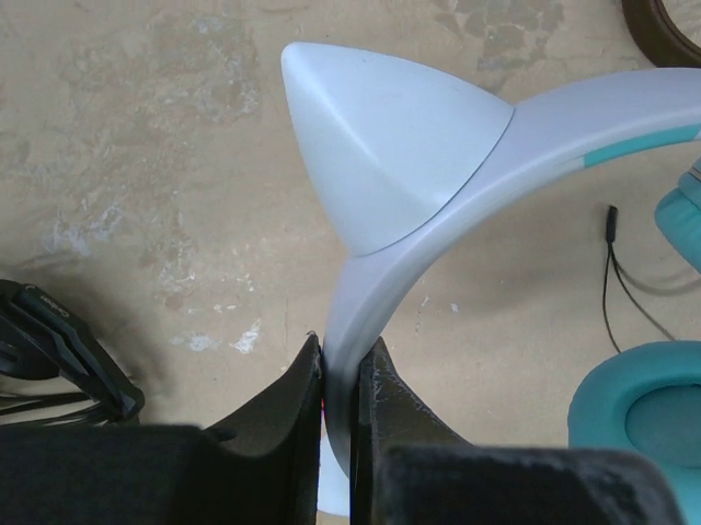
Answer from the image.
Q: What distance is the headband at [433, 208] from the camera at, in centimetres? Answer in a sentence.
A: In camera coordinates, the headband at [433, 208] has a depth of 9.4 centimeters.
Q: How far do you reckon point [252, 189] is from the headband at [433, 208], in centimetres? Answer in a sentence.
A: The distance separating point [252, 189] and the headband at [433, 208] is roughly 27.0 centimeters.
Q: Need the farther of point [330, 286] and point [297, 427] from the camera. Answer in a sentence.
A: Of point [330, 286] and point [297, 427], the more remote from the camera is point [330, 286].
Q: Now determine: point [173, 392] or point [623, 137], which is farther from the camera? Answer in a sentence.
A: For point [173, 392] versus point [623, 137], the deeper object is point [173, 392].
